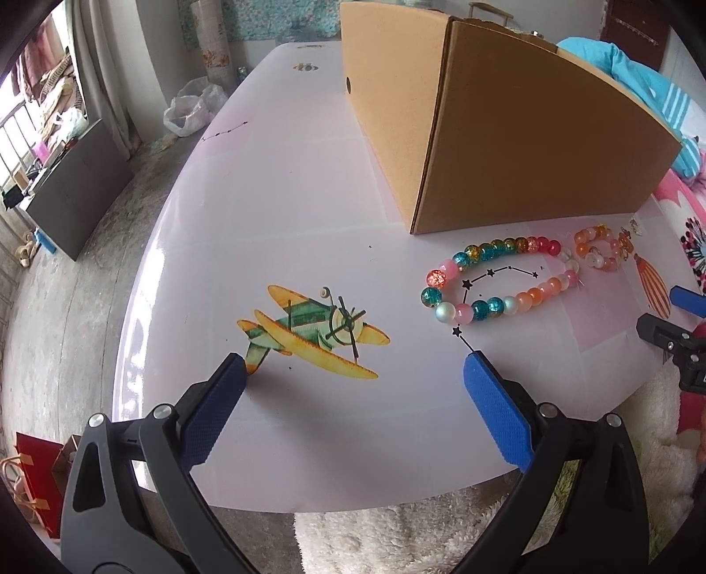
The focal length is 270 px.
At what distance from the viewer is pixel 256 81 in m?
0.29

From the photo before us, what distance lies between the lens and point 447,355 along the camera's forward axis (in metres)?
0.12

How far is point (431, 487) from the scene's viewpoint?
0.282 feet

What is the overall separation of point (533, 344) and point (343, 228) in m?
0.12

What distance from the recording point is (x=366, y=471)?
0.09m

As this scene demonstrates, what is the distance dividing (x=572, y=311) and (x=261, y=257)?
18.4cm

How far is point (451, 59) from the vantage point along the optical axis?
0.204ft

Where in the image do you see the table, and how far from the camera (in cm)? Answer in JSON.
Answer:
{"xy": [274, 186], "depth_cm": 17.0}

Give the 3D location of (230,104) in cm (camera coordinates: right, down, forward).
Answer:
(-15.1, -21.5, 25.3)

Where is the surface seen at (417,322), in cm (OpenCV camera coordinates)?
(2.9, 1.9, 12.3)

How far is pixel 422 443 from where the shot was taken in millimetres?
97

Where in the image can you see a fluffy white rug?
(397,534)

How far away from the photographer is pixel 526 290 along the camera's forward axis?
13.0 cm

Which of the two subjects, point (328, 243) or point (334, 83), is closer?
point (328, 243)

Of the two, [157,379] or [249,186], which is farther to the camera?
[249,186]

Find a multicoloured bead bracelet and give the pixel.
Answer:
[499, 278]

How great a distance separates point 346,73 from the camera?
0.704 feet

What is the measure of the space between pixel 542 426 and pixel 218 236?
18.0 cm

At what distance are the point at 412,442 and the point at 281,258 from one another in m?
0.11

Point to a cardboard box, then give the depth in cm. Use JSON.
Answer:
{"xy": [521, 133], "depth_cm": 9.0}

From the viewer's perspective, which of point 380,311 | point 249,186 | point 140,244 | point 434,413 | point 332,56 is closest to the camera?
point 434,413
